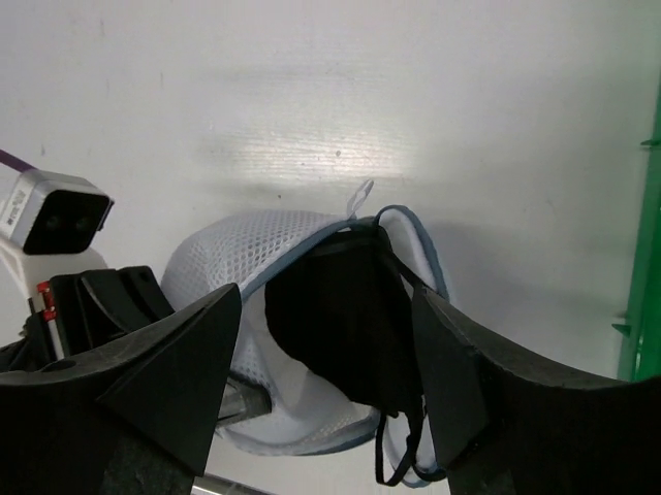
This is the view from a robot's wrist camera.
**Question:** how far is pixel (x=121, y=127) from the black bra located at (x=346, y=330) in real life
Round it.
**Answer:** 0.32 meters

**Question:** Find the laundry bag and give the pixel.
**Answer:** (x=259, y=259)

